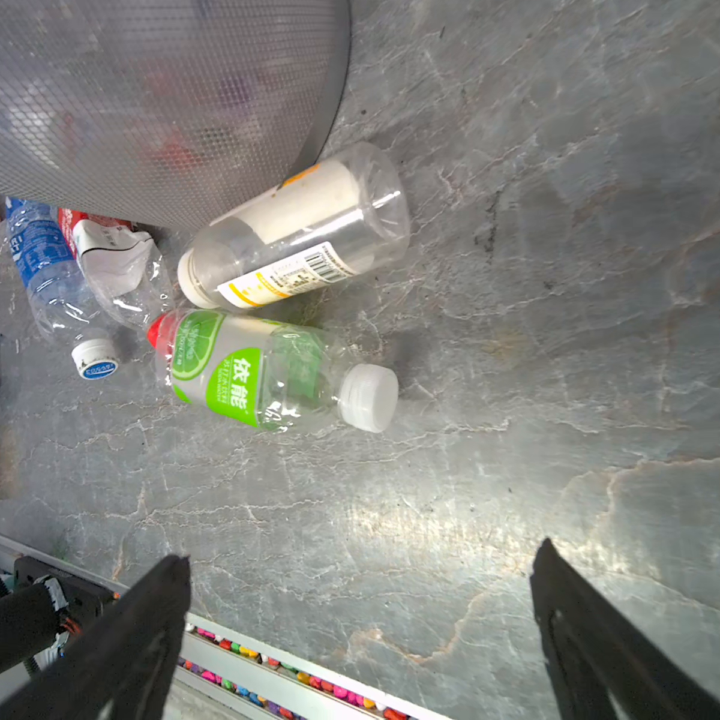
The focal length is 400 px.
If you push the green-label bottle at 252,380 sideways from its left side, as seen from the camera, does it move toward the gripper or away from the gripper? toward the gripper
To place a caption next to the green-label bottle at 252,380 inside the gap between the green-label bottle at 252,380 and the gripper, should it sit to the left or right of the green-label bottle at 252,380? right
